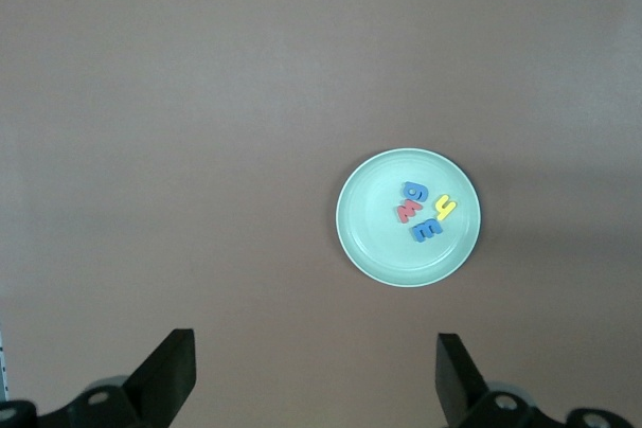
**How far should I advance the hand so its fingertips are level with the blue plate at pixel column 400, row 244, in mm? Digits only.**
437

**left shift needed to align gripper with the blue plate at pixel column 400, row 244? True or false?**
false

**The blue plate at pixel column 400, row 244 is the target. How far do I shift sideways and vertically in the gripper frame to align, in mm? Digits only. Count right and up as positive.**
[95, -43]

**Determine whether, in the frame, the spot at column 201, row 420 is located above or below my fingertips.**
below

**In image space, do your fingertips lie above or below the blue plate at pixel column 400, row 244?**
below

